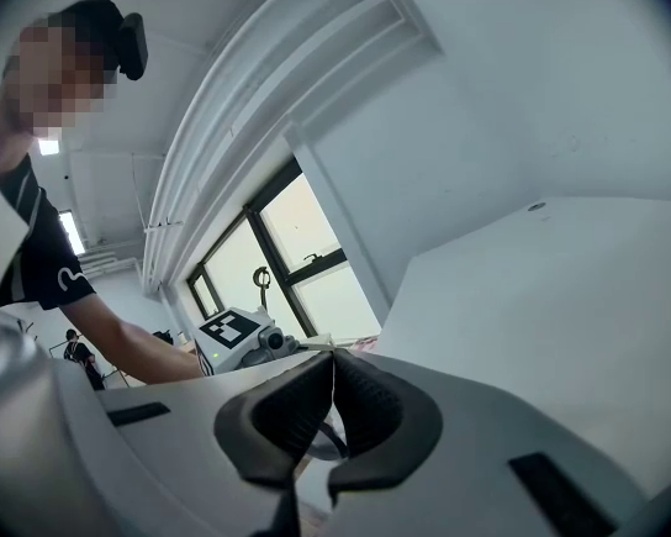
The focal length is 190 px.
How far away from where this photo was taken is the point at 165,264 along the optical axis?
7.271 ft

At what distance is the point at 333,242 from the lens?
143.8 centimetres

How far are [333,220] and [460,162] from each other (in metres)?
0.724

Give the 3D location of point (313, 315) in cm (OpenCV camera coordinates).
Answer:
(-21.0, 45.7, 178.6)

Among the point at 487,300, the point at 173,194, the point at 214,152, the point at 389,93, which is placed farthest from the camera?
the point at 173,194

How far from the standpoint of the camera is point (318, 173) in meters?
1.005

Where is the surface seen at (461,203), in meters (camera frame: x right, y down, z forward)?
(0.589, -0.299, 0.738)

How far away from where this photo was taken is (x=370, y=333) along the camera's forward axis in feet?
5.077

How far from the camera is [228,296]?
243.2 centimetres

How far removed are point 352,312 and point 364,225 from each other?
33.01 inches

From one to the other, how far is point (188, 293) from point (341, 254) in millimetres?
3020

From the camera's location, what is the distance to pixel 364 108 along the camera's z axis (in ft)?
2.583

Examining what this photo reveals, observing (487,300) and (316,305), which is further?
(316,305)

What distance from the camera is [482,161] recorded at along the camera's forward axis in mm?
629

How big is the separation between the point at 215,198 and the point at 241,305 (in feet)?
4.652

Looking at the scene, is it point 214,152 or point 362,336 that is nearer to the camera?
point 214,152

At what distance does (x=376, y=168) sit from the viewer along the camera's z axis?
0.875 meters

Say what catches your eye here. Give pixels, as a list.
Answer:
- large window (300, 253)
